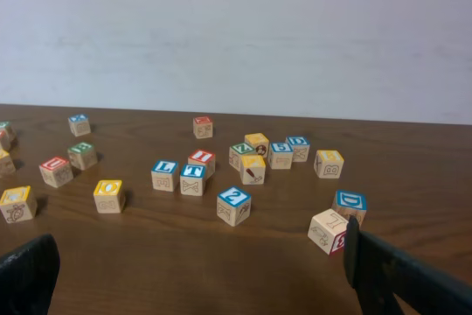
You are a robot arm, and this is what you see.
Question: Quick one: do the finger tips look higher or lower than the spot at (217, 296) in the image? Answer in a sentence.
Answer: The finger tips are higher in the image.

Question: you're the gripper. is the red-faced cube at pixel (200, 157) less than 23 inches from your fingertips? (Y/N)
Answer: Y

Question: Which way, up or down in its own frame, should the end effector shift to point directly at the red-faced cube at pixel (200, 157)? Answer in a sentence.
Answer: Move the gripper down.

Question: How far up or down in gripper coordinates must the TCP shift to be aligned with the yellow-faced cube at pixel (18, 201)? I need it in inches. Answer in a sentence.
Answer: It's 4.5 inches down.

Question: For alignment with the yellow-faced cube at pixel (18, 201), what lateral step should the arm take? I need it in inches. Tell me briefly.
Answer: About 8.4 inches left.

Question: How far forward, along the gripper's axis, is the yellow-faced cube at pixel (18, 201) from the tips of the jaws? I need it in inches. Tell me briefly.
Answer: About 8.1 inches along the axis.

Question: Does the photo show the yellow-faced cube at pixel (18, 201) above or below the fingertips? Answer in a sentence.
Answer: In the photo, the yellow-faced cube at pixel (18, 201) is above the fingertips.

